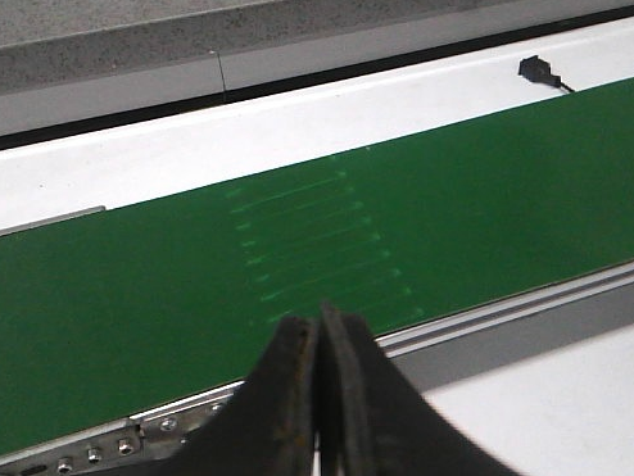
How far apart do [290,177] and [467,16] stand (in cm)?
30.5

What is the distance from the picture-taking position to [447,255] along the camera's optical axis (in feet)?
1.188

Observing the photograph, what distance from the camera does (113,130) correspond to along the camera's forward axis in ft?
1.860

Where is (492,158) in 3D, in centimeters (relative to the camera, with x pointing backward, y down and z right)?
(-41.6, -5.3, 11.6)

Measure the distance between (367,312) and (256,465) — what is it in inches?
10.74

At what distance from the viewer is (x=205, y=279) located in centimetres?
36.2

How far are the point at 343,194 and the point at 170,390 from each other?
16.1 centimetres

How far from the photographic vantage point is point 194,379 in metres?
0.318

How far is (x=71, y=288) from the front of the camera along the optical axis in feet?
1.187

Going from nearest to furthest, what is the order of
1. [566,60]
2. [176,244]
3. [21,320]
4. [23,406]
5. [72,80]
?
[23,406]
[21,320]
[176,244]
[72,80]
[566,60]

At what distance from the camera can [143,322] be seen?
343 mm

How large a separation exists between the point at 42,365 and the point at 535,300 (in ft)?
0.864

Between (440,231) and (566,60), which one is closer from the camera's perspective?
(440,231)

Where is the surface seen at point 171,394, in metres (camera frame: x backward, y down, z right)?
(-0.313, 0.077, -0.071)

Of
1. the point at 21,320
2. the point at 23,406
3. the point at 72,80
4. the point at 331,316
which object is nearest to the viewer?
the point at 331,316

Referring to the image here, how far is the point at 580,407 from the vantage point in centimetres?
37.1

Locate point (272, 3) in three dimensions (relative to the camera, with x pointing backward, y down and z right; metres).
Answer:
(-0.527, -0.199, -0.038)

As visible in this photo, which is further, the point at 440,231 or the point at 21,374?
the point at 440,231

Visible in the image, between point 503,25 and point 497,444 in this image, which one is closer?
point 497,444

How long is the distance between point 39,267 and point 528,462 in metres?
0.299

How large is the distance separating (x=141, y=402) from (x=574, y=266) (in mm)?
240

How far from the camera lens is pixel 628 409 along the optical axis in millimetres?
368

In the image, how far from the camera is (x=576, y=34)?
0.634 metres
